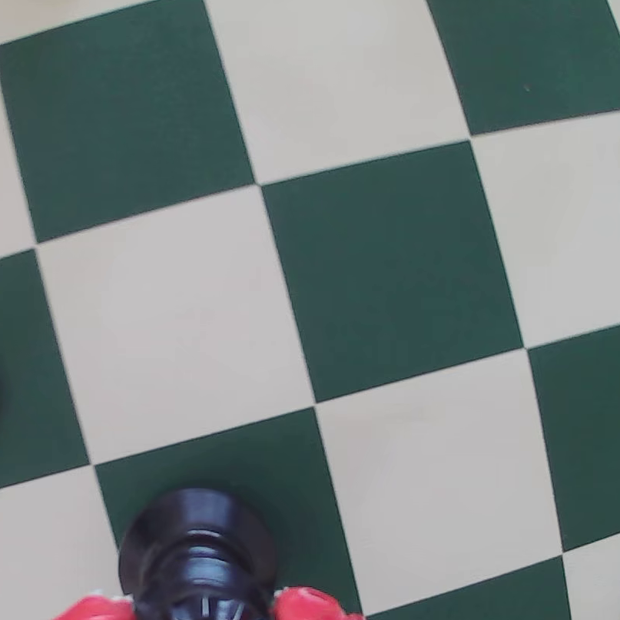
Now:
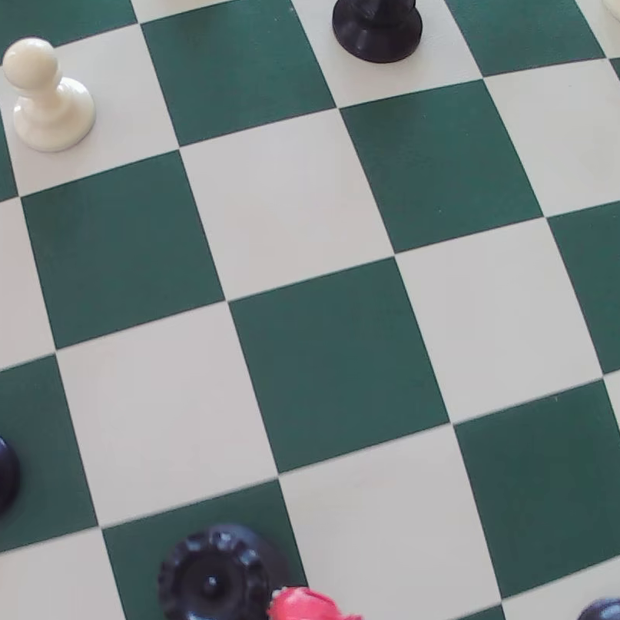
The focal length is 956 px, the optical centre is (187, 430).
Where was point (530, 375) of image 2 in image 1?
[616, 294]
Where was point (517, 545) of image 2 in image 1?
[587, 490]
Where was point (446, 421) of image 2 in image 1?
[520, 345]
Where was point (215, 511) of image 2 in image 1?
[236, 445]
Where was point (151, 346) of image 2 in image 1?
[159, 238]
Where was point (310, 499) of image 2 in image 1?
[352, 431]
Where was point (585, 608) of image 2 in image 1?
out of view
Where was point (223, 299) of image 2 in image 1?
[254, 181]
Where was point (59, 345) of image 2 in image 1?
[41, 237]
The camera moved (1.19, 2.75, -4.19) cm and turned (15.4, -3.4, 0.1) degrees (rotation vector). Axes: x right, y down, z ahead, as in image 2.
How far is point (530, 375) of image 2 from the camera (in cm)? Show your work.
Same point in image 1: (616, 294)
Lens distortion: too large to triangulate
Depth ≈ 18.8 cm
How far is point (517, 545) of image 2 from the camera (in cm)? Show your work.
Same point in image 1: (587, 490)
Lens distortion: too large to triangulate
Depth ≈ 18.2 cm
